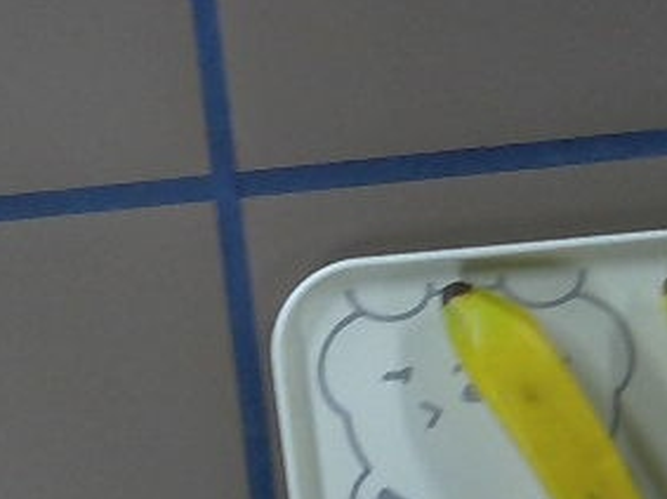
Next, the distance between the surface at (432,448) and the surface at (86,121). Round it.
Approximately 7 inches
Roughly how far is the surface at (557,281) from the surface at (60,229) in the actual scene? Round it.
Approximately 7 inches
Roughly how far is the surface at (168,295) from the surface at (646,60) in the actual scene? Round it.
Approximately 8 inches
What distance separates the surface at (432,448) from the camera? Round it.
Approximately 16 inches
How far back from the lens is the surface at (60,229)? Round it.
Approximately 16 inches
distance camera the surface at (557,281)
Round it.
Approximately 16 inches
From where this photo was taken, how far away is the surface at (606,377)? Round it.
Approximately 16 inches
